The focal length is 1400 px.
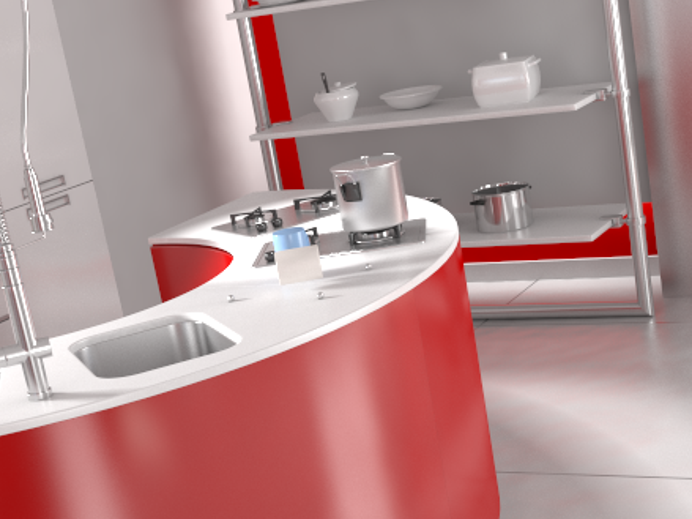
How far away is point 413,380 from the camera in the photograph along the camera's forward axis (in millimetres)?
3201

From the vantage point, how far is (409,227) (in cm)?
376

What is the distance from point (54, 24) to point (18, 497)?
344 cm

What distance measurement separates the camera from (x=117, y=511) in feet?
9.00

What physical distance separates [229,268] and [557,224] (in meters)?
2.31

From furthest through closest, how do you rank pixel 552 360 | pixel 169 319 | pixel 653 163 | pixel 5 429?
pixel 653 163
pixel 552 360
pixel 169 319
pixel 5 429

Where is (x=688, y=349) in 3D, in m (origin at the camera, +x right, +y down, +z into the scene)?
(1.27, 0.33, 5.14)

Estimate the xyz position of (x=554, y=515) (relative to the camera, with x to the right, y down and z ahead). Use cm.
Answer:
(59, 73, 392)

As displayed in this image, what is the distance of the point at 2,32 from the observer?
18.1 feet

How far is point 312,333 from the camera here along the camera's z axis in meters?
2.93

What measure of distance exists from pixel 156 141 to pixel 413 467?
3431 mm

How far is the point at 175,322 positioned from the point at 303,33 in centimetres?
335

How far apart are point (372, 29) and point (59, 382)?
3.66 metres

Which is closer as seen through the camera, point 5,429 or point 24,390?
point 5,429

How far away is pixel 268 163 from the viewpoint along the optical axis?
6281 mm

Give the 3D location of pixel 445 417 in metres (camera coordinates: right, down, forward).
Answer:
(0.24, 0.38, 3.33)

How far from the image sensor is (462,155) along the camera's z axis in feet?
20.3

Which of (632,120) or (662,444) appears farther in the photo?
(632,120)

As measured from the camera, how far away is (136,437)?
2.74 meters

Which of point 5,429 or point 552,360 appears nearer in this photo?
point 5,429

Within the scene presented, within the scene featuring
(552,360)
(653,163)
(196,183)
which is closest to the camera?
(552,360)

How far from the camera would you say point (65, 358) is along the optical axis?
3.05 m

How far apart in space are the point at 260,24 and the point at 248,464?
430 cm
